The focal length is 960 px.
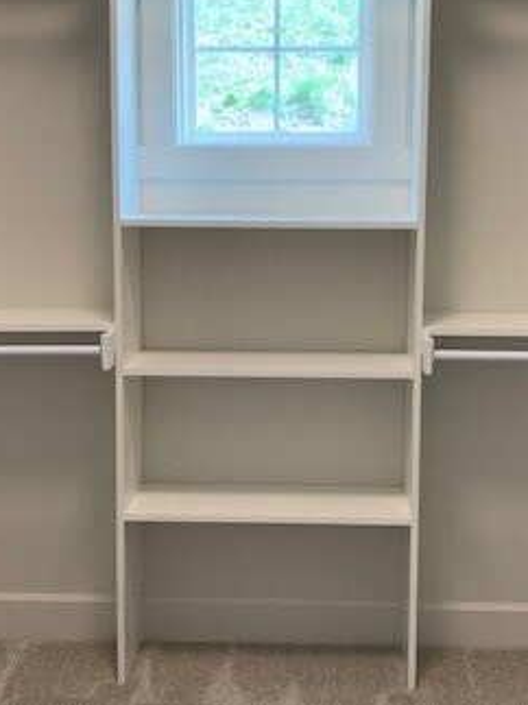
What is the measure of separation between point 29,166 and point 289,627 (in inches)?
61.2

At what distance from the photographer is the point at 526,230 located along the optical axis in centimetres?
268

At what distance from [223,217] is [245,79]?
0.42m

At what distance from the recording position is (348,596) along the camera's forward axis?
2883 mm

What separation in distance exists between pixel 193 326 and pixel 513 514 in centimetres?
110

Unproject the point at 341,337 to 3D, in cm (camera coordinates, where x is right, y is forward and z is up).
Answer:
(23, 276, 5)

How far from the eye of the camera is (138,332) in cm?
274

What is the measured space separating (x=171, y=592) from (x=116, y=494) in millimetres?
413

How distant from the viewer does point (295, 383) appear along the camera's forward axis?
281cm

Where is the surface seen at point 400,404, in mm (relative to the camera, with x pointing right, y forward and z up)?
(400, 2791, -151)

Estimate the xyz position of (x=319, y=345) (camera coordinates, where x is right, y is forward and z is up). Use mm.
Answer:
(163, 2768, 21)

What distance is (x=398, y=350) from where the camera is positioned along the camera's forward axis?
2.76 meters

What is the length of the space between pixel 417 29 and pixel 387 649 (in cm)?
177

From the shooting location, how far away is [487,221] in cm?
268

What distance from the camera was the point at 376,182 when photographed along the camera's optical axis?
266cm

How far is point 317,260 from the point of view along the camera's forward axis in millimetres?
2736

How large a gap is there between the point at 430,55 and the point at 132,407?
1.29 meters

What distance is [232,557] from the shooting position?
2893 millimetres
